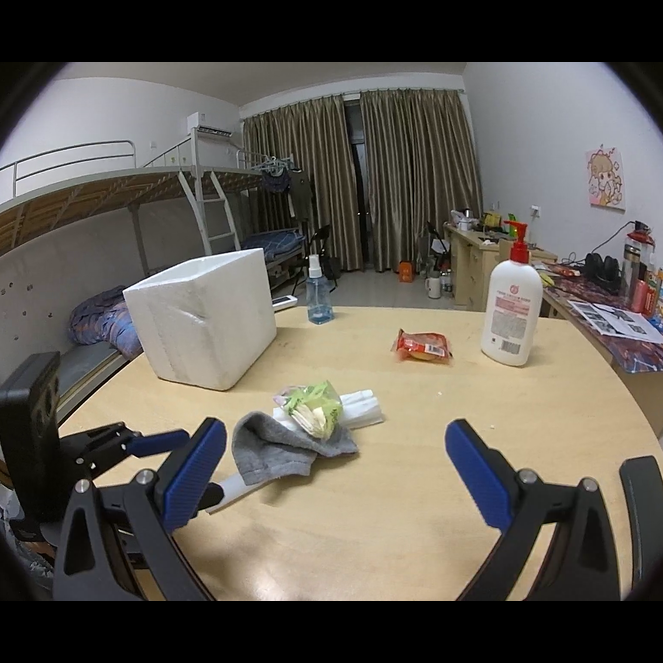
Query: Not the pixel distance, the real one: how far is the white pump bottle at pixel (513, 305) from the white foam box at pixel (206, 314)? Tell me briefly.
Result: I'd say 15.0 inches.
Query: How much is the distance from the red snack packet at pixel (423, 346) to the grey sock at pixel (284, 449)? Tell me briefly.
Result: Somewhere around 9.1 inches.
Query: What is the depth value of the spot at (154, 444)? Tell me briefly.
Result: Close to 6.4 inches.
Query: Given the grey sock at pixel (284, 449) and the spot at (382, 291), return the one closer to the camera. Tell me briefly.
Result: That would be the grey sock at pixel (284, 449).
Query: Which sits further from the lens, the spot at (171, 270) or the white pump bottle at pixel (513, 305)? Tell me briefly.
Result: The spot at (171, 270) is further.
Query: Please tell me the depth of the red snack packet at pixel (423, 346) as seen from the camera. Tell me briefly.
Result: Estimated at 13.6 inches.
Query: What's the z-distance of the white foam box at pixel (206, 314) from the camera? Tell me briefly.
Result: Somewhere near 11.3 inches.
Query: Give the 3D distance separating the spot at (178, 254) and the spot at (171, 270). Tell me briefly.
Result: Best guess: 105.9 inches.
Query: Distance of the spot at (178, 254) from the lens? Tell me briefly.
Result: That's 99.4 inches.
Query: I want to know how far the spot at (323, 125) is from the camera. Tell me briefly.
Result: That's 112.0 inches.
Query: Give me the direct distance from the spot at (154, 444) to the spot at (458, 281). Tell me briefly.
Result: Around 99.3 inches, point to point.
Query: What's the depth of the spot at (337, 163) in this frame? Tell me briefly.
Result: The depth is 121.5 inches.
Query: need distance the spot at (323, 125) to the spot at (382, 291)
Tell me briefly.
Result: My estimate is 99.6 inches.
